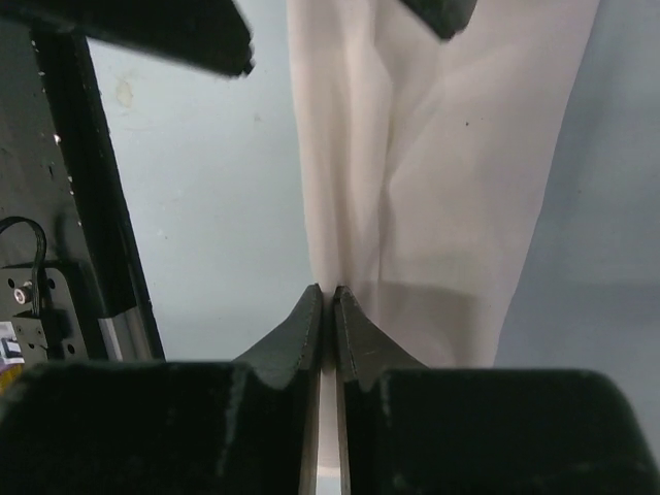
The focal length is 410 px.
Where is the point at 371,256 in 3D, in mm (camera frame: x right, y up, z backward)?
(13, -2, -142)

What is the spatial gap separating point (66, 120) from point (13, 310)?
136 millimetres

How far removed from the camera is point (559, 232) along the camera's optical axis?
0.125 meters

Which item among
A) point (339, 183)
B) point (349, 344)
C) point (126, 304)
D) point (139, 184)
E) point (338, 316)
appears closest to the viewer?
point (349, 344)

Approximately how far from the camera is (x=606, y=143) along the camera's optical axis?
114 millimetres

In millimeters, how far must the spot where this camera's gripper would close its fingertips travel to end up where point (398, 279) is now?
25

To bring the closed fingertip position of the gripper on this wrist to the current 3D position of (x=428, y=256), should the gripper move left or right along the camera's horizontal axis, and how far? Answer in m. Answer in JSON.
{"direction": "right", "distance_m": 0.034}

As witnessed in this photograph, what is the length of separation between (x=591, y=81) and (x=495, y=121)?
2.7cm

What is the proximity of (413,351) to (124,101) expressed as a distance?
0.552 ft

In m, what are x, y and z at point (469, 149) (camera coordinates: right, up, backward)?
(0.042, 0.031, -0.124)

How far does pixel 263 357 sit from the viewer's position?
0.275ft

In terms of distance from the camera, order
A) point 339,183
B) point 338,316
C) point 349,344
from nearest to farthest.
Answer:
point 349,344 → point 338,316 → point 339,183

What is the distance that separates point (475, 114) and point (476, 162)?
1.4 centimetres

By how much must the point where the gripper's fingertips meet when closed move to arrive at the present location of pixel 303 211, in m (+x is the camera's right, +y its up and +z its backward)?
(-0.011, 0.032, -0.010)

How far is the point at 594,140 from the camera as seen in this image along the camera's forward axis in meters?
0.115

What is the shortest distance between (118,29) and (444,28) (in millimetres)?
63

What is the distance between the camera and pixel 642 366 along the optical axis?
12.4 cm

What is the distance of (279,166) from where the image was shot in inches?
6.27

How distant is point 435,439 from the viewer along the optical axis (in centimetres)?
3.1

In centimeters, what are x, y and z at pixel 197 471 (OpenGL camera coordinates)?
(-1.0, -1.6, -3.0)

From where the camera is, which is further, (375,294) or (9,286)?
(9,286)

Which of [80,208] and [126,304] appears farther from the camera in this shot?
[126,304]

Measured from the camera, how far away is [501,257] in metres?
0.129

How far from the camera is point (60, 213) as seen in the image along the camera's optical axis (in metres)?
0.220

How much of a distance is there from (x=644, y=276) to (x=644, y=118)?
4.6 cm

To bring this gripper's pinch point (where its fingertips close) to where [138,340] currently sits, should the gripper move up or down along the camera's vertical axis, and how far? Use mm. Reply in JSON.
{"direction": "down", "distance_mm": 38}

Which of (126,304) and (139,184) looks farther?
(126,304)
